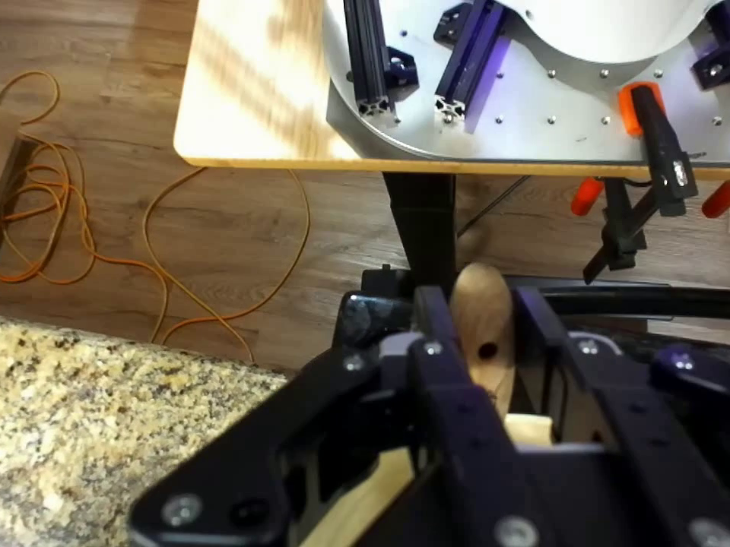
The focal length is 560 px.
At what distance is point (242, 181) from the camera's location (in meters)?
1.485

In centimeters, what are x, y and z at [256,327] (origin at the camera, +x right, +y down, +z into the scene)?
(-26.5, 13.2, 137.8)

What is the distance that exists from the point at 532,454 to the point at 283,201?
1394 millimetres

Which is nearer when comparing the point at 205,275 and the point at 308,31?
the point at 308,31

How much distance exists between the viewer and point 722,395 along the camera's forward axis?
108 millimetres

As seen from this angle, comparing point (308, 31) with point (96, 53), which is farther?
point (96, 53)

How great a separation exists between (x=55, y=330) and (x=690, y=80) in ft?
1.842

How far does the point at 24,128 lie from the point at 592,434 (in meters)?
1.899

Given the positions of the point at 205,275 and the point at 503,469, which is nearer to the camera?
the point at 503,469

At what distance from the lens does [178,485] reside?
0.086 metres

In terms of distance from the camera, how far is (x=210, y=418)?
1.483 feet

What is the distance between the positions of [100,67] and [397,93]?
1515 millimetres

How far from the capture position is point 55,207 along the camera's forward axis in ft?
5.099

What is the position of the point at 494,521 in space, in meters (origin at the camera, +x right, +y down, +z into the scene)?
(0.017, 0.032, 0.070)

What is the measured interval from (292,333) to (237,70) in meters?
0.928

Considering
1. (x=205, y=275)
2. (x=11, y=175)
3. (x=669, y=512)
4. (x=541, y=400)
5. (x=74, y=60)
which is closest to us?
(x=669, y=512)

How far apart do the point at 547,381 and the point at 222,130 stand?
1.335 ft

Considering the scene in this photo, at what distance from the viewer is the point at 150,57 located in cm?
163.9

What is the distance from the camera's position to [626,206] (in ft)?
1.564

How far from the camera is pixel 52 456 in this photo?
1.523 ft

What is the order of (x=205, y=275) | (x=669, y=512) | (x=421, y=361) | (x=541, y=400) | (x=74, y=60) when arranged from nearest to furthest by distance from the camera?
(x=669, y=512)
(x=421, y=361)
(x=541, y=400)
(x=205, y=275)
(x=74, y=60)

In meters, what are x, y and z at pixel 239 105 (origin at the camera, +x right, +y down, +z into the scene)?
(-0.108, -0.146, 0.486)

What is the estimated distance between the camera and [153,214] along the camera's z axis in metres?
1.500
